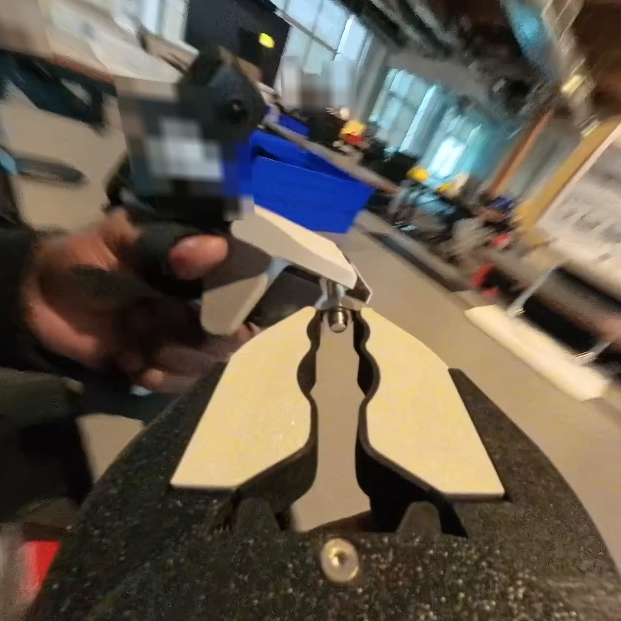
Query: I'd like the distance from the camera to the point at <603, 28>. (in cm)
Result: about 403.4 centimetres
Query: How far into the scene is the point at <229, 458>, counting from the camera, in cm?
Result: about 6.7 centimetres
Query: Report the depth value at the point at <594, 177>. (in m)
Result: about 0.527 metres
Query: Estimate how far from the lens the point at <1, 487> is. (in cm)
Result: about 14.8 centimetres
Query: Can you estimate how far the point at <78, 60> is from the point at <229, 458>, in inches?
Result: about 75.0 inches
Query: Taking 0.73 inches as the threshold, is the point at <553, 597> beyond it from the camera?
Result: yes
